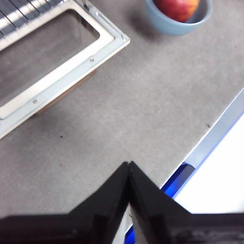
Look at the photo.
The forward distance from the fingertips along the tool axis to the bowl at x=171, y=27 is 35.2 cm.
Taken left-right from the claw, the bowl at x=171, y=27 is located 7.8 cm right.
